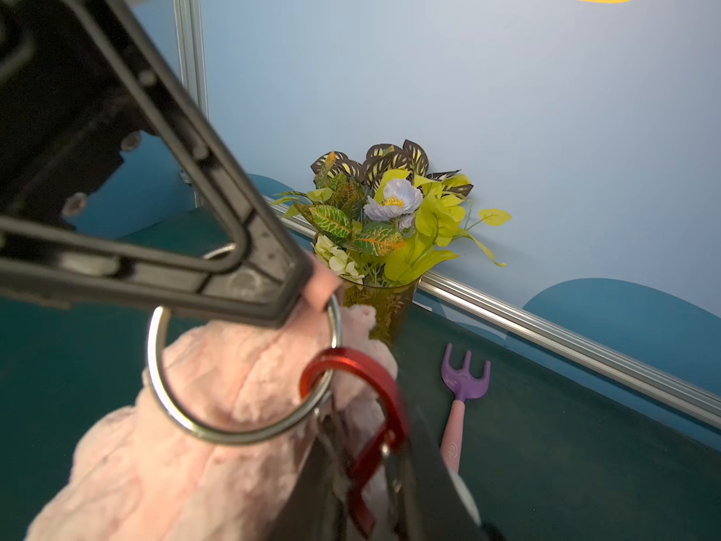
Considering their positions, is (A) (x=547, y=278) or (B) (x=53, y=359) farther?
(A) (x=547, y=278)

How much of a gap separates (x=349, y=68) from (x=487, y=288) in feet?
1.45

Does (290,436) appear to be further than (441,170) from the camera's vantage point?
No

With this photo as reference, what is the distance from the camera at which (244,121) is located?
25.68 inches

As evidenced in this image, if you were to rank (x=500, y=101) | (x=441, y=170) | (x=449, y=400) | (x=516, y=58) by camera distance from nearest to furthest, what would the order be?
(x=516, y=58), (x=500, y=101), (x=449, y=400), (x=441, y=170)

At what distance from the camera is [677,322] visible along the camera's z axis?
459mm

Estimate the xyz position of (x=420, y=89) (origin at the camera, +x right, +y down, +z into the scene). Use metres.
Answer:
(0.096, -0.269, 0.468)

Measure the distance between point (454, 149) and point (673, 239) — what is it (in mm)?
322

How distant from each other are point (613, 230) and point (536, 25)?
0.29m

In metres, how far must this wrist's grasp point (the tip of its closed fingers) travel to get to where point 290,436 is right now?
0.02

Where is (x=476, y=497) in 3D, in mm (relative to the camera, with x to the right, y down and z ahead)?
(140, 254, 379)

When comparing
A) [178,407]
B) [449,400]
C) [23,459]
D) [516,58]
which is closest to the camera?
[178,407]

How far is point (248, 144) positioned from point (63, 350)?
0.47 meters

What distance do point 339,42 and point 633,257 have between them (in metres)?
0.56

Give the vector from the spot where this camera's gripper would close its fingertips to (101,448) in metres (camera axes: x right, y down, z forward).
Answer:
(-0.095, 0.014, 0.015)

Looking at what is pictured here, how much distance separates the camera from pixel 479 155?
47.5cm

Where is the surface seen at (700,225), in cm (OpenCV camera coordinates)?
(45.0, -5.6, 39.8)

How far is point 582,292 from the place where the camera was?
50.1 centimetres

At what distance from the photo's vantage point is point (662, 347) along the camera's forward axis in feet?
1.58

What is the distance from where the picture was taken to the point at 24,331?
0.44 meters

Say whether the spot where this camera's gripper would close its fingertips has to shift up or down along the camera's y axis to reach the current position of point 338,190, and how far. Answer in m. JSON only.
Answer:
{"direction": "up", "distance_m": 0.155}

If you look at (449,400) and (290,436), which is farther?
(449,400)

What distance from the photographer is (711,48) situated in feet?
1.06

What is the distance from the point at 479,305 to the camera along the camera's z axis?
55.6 cm

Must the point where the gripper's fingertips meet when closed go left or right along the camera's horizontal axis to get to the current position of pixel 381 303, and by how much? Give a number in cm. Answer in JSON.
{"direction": "right", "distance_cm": 2.9}

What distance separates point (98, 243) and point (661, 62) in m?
0.55

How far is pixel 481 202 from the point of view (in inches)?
19.92
